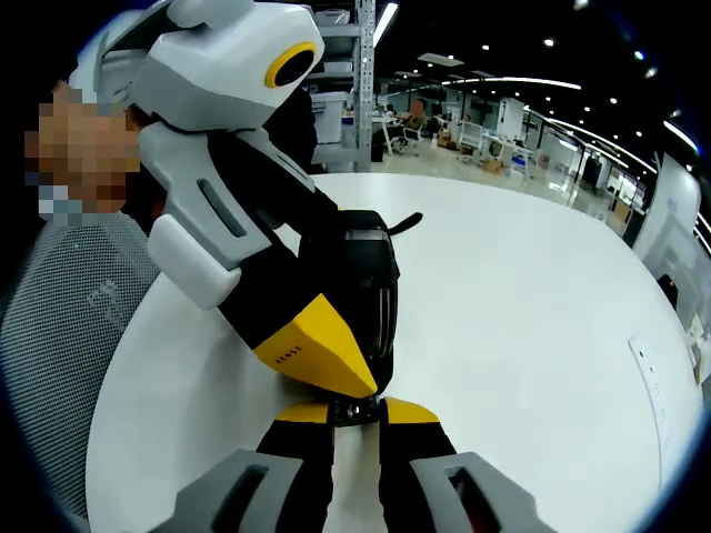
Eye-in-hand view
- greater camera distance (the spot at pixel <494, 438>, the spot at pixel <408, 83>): The spot at pixel <408, 83>.
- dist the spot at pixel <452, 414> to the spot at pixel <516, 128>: 6014 millimeters.
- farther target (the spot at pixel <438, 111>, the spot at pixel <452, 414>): The spot at pixel <438, 111>.
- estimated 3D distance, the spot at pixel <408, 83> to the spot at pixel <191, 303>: 6099 millimeters.
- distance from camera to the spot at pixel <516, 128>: 3518 millimeters.
